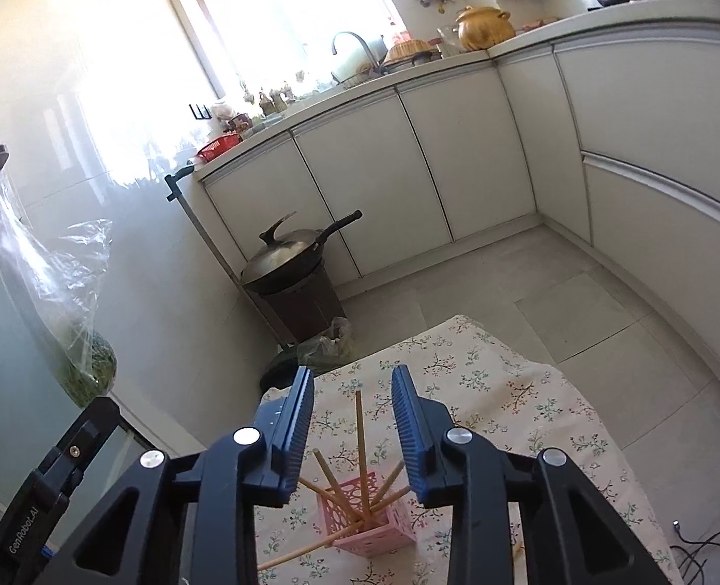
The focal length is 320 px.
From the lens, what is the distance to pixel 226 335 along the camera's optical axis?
944mm

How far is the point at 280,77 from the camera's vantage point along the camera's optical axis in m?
1.40

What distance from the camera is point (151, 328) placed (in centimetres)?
64.2

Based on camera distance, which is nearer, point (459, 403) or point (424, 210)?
point (459, 403)

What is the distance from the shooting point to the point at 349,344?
3.482 feet

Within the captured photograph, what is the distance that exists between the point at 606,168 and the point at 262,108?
157.9 cm

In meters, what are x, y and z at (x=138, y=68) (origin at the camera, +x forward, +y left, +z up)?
(0.767, 0.845, 0.873)

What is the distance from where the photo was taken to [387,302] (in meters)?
1.26

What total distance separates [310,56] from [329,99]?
75.0cm

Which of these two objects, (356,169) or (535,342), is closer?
(535,342)

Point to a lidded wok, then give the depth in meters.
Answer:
(290,256), 0.940 meters

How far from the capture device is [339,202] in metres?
1.15

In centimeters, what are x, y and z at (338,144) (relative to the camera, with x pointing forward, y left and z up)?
(104.3, 7.4, 52.4)

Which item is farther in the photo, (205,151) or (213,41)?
(213,41)

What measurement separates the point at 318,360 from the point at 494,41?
123.0cm

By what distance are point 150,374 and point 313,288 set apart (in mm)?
585

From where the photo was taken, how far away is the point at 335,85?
1398 mm

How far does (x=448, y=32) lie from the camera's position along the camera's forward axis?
3.611 ft

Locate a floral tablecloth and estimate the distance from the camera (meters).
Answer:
(513, 396), 0.406 meters

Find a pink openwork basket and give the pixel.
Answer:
[373, 525]
